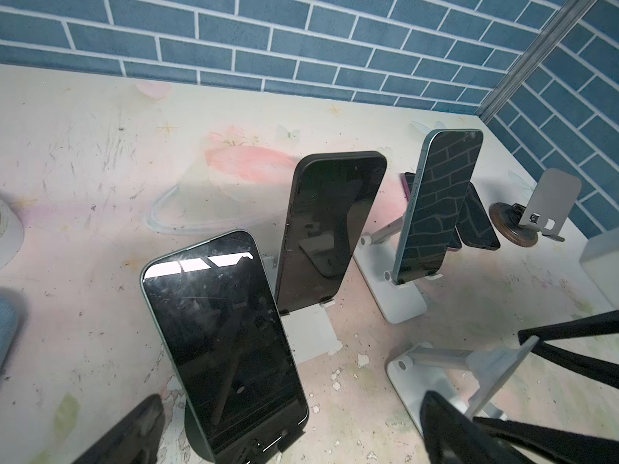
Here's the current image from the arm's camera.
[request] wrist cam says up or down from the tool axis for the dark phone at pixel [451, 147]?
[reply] up
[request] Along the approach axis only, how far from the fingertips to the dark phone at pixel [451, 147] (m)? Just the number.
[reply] 0.184
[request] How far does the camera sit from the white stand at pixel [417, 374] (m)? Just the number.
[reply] 0.293
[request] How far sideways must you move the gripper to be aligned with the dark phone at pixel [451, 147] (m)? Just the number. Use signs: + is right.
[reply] +0.147
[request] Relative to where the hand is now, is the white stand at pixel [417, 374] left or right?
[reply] right
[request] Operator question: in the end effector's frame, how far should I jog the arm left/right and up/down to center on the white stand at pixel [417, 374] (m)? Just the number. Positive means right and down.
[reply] [+0.146, +0.157]
